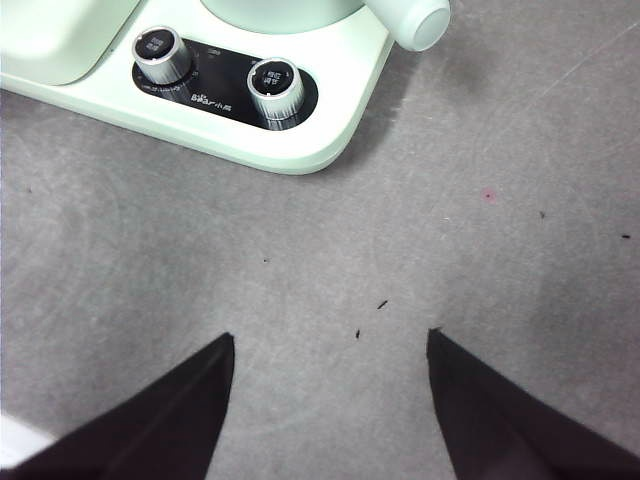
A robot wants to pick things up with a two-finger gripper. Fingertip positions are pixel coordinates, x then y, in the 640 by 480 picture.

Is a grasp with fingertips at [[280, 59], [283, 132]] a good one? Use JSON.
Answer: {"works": true}

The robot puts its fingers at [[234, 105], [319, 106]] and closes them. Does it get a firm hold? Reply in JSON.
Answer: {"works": true}

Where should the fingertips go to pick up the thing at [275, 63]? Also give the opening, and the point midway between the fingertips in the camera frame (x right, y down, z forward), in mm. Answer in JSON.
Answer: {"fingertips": [[237, 106], [318, 84]], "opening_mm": 54, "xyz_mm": [-32, -92, 292]}

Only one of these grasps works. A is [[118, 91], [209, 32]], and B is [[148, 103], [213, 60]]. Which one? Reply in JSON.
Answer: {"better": "A", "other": "slips"}

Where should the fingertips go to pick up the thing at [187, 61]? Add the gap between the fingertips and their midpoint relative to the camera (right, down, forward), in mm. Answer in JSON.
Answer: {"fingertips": [[129, 80], [201, 43]], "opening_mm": 55, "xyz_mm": [-111, -121, 310]}

